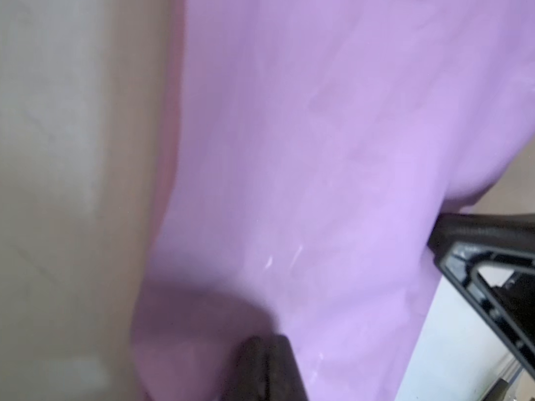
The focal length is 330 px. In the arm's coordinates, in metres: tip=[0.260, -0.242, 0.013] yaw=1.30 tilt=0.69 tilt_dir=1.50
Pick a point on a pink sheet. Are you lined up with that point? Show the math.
Pink sheet: pixel (399, 11)
Spot straight below the gripper: (257, 349)
Error right in the image ~ 0.023 m
Error up in the image ~ 0.085 m
Image right, in the arm's axes = (cos(yaw), sin(yaw)) = (cos(1.30), sin(1.30)) = (0.267, 0.964)
Image up, in the arm's axes = (-sin(yaw), cos(yaw)) = (-0.964, 0.267)
Move = error right * image right + error up * image up = 0.023 * (0.267, 0.964) + 0.085 * (-0.964, 0.267) = (-0.076, 0.045) m
Goal = tip + move = (0.260, -0.242) + (-0.076, 0.045) = (0.184, -0.197) m
Length of the move = sqrt((-0.076)**2 + 0.045**2) = 0.088 m
Lined up (within 0.02 m)? 0.088 >= 0.02, so no
